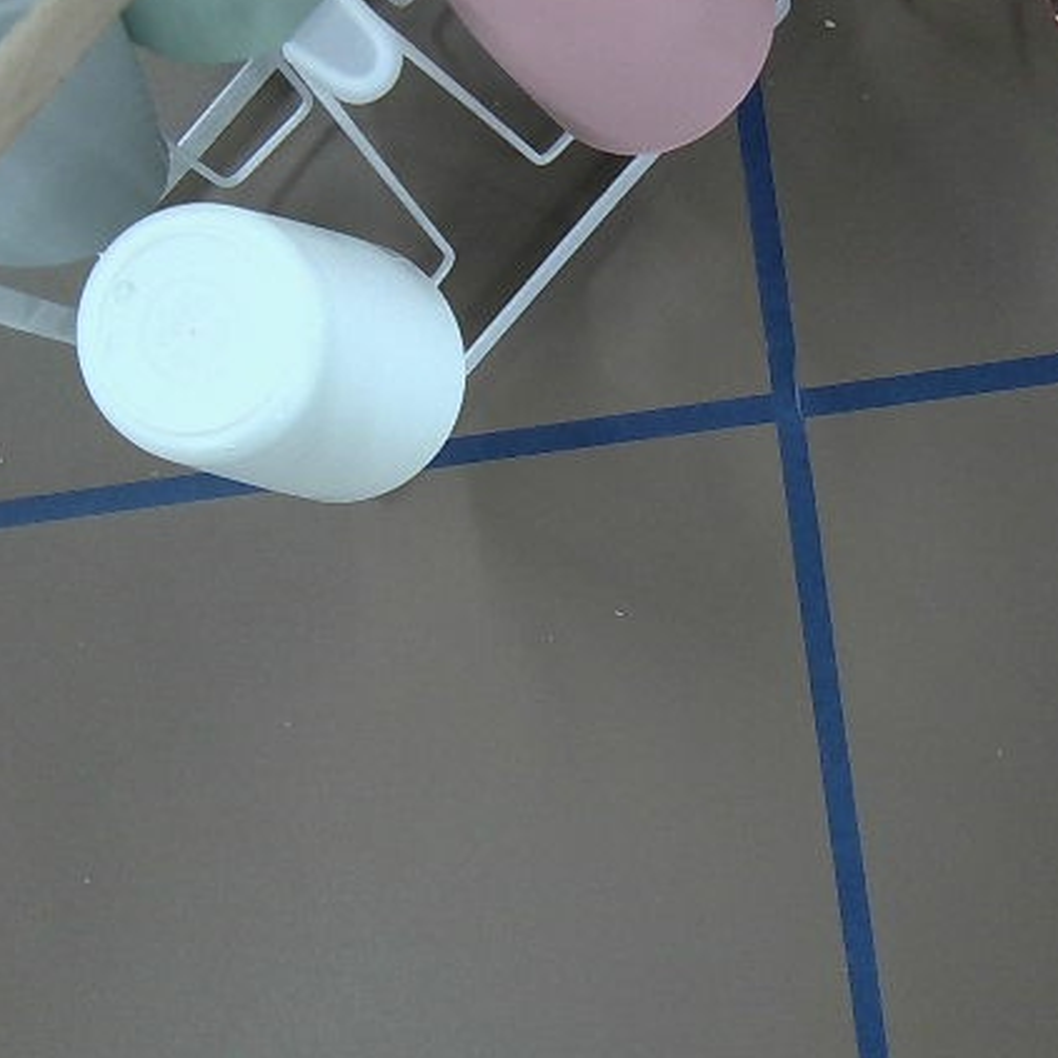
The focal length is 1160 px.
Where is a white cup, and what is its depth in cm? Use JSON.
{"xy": [263, 351], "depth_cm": 25.0}
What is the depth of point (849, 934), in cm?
39.6
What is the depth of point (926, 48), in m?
0.393
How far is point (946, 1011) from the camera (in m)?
0.393
